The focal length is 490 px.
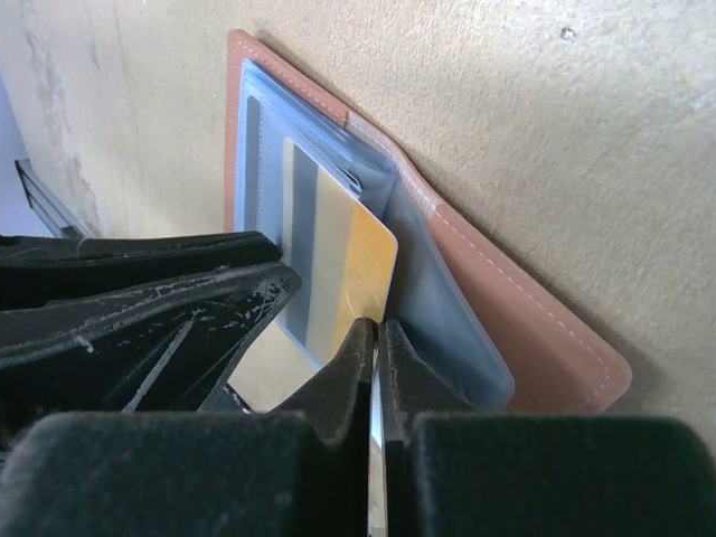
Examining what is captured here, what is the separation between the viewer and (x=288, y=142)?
0.156 meters

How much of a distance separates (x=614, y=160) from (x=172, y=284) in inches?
4.61

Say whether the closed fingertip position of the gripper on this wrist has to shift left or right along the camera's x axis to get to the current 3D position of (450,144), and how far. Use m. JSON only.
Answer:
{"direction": "right", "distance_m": 0.017}

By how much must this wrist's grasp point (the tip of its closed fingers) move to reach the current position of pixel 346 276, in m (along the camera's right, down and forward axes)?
(-0.009, -0.015, 0.006)

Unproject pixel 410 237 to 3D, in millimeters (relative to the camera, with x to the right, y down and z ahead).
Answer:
(14, -8, 134)

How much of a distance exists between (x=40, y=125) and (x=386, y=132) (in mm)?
473

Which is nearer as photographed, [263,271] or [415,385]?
[415,385]

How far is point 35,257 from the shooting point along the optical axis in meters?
0.142

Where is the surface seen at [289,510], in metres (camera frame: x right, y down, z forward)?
(-0.004, 0.016, 0.032)

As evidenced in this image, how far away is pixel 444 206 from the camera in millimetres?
126

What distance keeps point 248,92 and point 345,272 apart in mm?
69

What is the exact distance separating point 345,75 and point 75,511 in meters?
0.133

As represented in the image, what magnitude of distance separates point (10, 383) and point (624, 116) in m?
0.152

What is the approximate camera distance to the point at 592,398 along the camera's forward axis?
0.109 metres

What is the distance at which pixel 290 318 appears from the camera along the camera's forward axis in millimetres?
199

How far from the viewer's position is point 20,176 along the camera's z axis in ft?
2.099

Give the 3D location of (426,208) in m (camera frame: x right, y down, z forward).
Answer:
(0.018, -0.016, 0.129)

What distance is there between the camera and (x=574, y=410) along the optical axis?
0.114 meters

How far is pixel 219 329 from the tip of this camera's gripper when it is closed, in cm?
4.9

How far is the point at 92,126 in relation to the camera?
0.352 m

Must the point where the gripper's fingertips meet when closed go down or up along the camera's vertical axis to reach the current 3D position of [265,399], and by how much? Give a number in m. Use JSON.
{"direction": "down", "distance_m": 0.057}

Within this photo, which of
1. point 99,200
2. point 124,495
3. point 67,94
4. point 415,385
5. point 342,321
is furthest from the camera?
point 99,200

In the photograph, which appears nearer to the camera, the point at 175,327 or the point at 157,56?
the point at 175,327

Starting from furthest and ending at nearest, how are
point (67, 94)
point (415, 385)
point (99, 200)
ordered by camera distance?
point (99, 200)
point (67, 94)
point (415, 385)

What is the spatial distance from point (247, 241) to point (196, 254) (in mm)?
18

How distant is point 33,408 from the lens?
13.1 centimetres

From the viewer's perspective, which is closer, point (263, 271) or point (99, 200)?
point (263, 271)
